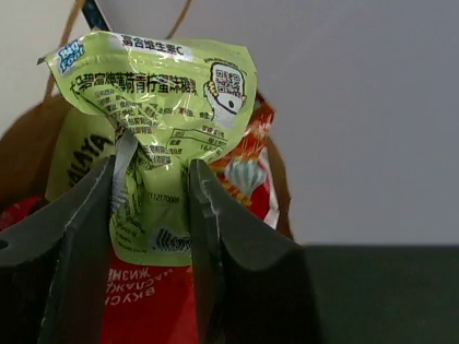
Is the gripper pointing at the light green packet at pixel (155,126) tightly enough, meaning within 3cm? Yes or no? Yes
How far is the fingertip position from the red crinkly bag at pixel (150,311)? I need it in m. About 0.101m straight-line.
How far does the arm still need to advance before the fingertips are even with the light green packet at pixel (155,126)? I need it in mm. The light green packet at pixel (155,126) is 7mm ahead.
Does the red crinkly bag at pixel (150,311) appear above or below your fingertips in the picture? The red crinkly bag at pixel (150,311) appears below the fingertips in the picture.
